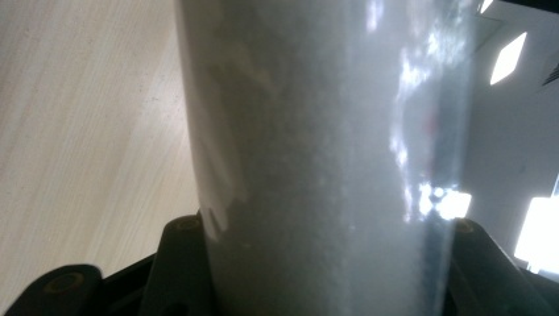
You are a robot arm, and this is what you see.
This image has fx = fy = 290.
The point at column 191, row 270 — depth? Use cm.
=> about 6.3 cm
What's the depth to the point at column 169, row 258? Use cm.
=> about 6.6 cm
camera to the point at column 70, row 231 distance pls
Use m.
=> about 0.198 m
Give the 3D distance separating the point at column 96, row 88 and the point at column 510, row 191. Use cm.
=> about 250.0 cm
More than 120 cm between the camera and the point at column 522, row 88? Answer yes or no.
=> yes
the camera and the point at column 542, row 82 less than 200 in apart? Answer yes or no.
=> yes
